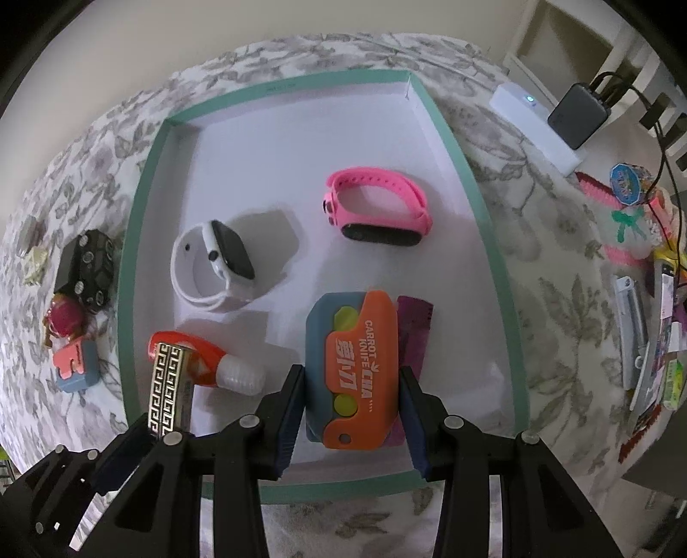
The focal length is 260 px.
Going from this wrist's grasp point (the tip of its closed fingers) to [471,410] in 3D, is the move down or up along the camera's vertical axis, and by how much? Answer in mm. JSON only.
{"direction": "down", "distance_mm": 27}

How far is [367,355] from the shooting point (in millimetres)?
105

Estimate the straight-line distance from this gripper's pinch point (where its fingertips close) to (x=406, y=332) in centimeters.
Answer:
3.6

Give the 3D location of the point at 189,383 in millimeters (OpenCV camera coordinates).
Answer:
(-81, 41, 112)

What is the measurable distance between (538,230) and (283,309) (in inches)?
7.62

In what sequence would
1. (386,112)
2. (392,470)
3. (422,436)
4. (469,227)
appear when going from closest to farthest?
(422,436), (392,470), (469,227), (386,112)

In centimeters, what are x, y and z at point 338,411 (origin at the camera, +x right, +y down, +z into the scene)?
(-0.4, 4.5, 10.3)

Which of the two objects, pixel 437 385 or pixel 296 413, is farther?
pixel 437 385

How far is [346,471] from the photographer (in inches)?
5.07

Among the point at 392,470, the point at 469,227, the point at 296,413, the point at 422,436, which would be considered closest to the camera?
the point at 422,436

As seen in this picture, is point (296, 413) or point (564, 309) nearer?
point (296, 413)

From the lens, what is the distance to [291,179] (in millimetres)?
164

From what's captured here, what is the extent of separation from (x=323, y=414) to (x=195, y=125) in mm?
259

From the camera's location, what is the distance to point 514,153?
6.94 inches

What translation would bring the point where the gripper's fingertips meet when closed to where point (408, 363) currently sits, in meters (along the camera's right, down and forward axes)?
(0.030, -0.005, 0.002)

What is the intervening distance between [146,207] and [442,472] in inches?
9.19

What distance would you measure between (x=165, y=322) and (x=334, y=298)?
0.396 ft

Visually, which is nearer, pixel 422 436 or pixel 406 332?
pixel 422 436

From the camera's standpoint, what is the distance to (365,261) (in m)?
0.151

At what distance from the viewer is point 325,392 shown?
105 mm

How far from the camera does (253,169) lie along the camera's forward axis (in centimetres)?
16.7

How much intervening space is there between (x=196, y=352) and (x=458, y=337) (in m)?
0.145

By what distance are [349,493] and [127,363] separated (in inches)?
5.91

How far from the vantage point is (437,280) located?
14.9 cm

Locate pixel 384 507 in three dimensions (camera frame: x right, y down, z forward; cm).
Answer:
(2.2, 12.6, 12.4)

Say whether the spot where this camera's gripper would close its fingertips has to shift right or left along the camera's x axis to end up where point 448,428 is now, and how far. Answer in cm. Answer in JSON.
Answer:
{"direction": "right", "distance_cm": 3.1}

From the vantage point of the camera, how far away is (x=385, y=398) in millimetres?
102
